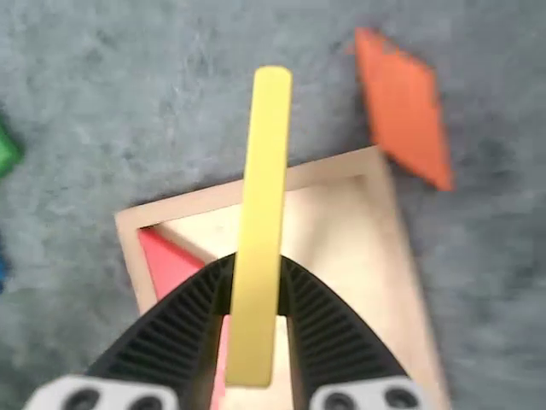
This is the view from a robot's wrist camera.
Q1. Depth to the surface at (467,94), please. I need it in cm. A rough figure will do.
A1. 16 centimetres.

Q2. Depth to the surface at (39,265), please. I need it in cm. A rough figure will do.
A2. 22 centimetres.

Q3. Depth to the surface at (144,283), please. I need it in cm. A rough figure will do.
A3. 20 centimetres.

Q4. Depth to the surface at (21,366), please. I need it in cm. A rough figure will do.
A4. 22 centimetres.

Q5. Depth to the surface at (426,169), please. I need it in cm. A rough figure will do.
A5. 16 centimetres.

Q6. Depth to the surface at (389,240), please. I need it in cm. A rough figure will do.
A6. 17 centimetres.

